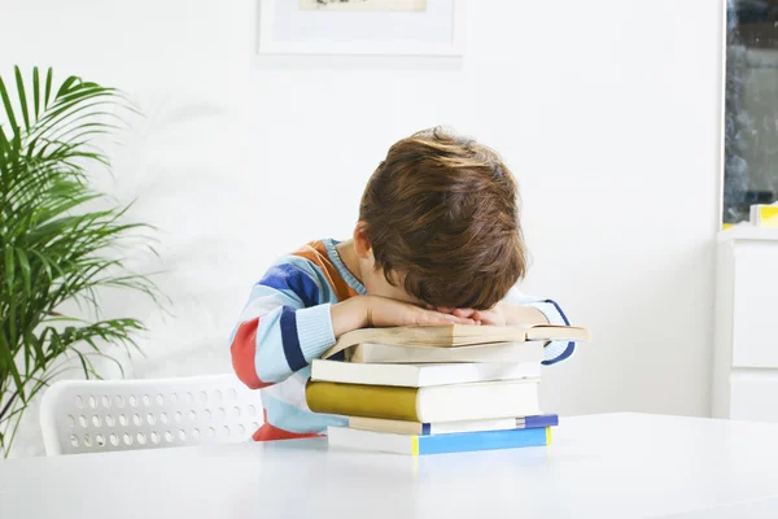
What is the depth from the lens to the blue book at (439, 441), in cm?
212.3
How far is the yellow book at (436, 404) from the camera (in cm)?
212.1
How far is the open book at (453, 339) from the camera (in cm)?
212.1
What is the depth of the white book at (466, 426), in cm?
213.1
